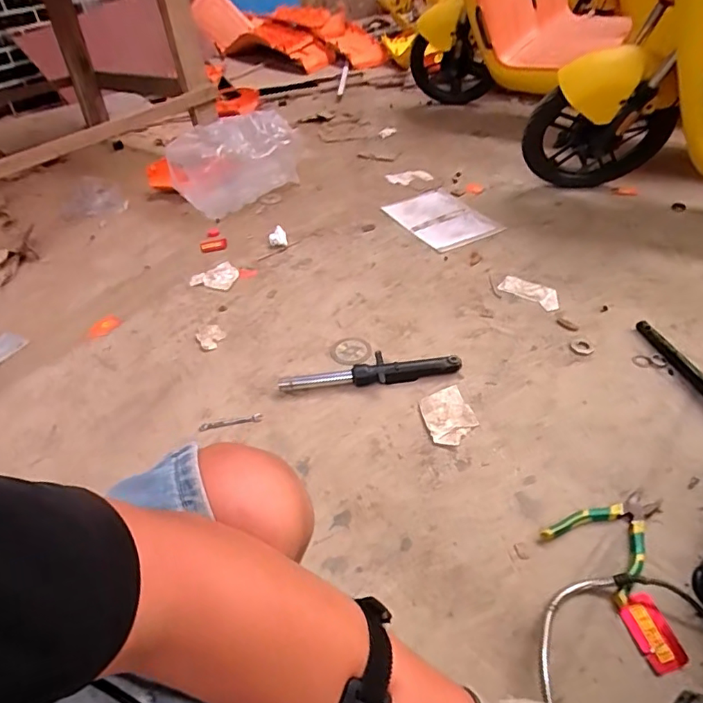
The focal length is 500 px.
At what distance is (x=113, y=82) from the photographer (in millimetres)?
1982

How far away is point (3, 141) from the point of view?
203.7 cm

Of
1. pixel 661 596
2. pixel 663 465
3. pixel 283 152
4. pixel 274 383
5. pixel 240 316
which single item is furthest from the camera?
pixel 283 152

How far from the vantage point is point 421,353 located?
1113mm

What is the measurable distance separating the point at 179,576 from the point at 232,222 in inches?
58.24

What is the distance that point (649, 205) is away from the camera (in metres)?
1.585

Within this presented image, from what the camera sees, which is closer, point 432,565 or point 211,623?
point 211,623

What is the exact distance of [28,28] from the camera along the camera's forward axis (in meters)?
1.883

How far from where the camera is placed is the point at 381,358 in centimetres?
106.9

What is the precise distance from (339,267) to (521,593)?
929mm

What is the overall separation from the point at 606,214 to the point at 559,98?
0.380 m

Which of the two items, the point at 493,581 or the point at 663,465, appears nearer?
the point at 493,581

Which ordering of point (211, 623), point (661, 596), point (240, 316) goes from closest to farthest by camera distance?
point (211, 623) < point (661, 596) < point (240, 316)

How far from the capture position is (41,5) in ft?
5.912

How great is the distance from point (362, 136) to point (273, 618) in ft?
7.572

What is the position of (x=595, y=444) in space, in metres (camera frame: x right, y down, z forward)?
(0.439, 0.168, 0.897)

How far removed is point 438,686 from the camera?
309mm

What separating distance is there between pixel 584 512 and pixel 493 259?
2.579 feet

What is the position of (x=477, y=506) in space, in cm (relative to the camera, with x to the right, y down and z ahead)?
(20.5, 25.3, 81.2)

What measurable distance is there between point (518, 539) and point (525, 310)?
1.974ft

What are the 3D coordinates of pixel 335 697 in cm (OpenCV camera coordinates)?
(-0.8, 18.8, 27.0)

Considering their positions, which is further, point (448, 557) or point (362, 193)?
point (362, 193)

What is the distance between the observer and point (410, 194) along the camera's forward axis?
171.8cm
